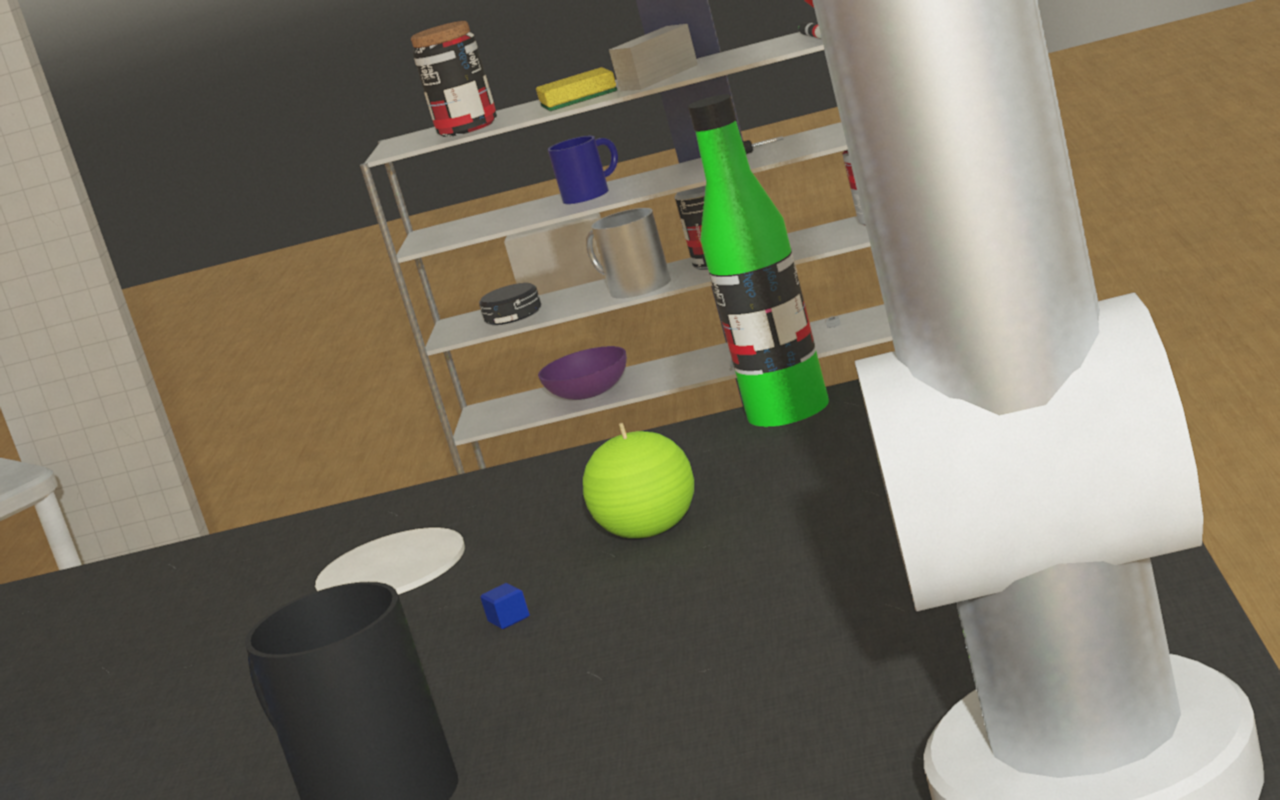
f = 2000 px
Operator: Which is at a greater distance from the camera, the block @ <504, 606> or the mug @ <350, 697>?
Robot: the block
Operator: depth from camera for the bottle @ <754, 278>
No need to be exact. Write numbers in words.
Robot: one hundred thirty-eight centimetres
Operator: What is the distance between the camera and point <409, 585>? No need to be exact. Write numbers in words.
Robot: one hundred thirty-one centimetres
Operator: In this picture, how far from the camera is the coaster @ <397, 560>? No need to be exact. Write numbers in words.
Robot: one hundred thirty-five centimetres
Operator: Less than 170 centimetres from the camera: is that where point <540, 719> is? Write 1 for yes and 0 for no.
Robot: 1
Operator: Say whether point <977, 706> sits closer to the lens than point <170, 765> does. Write 1 for yes and 0 for no.
Robot: 1
Operator: Of point <1105, 548> and point <739, 536>, which sits deeper in the scene?
Robot: point <739, 536>
Operator: What is the depth value of point <15, 605>? No need to be exact. Write numbers in words.
Robot: one hundred forty-nine centimetres
